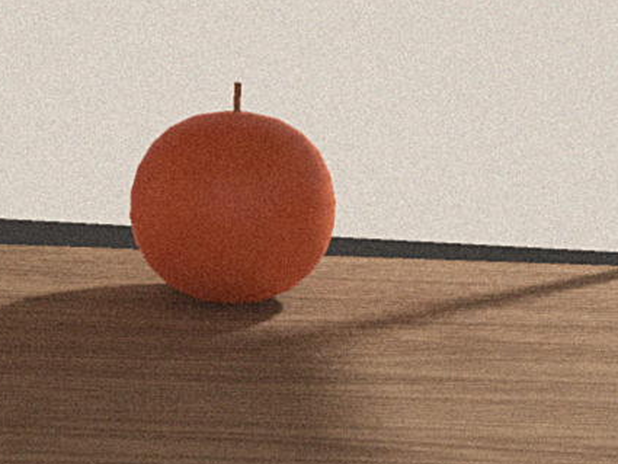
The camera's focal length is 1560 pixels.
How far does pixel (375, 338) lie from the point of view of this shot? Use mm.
509 millimetres.
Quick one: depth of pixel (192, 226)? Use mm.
512 millimetres.
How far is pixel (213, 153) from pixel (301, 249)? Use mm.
44 millimetres.
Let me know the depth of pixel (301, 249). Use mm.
524 millimetres.
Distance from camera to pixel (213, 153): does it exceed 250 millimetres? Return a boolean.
True
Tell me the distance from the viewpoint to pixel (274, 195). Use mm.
513 millimetres.
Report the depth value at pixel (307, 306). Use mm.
547 millimetres.
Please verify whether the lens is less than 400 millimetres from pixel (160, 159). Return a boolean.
False
